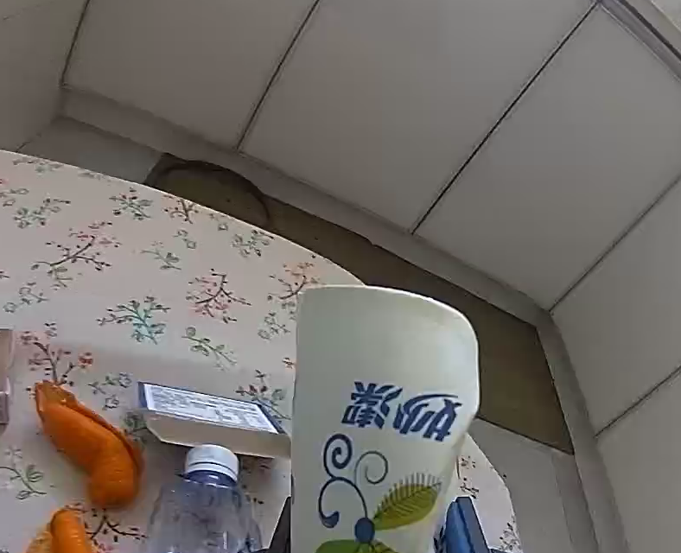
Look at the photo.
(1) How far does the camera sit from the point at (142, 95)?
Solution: roughly 95.1 cm
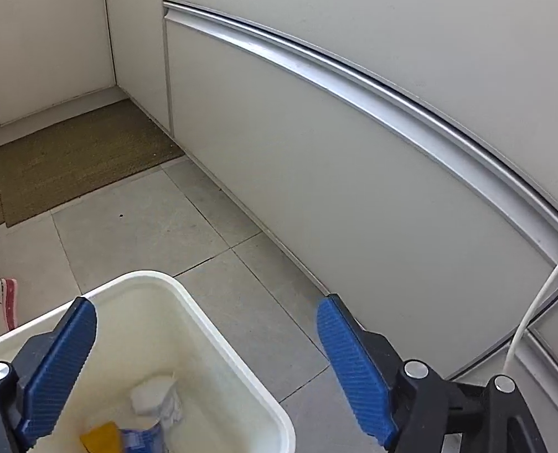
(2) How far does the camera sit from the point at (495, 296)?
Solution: roughly 28.9 cm
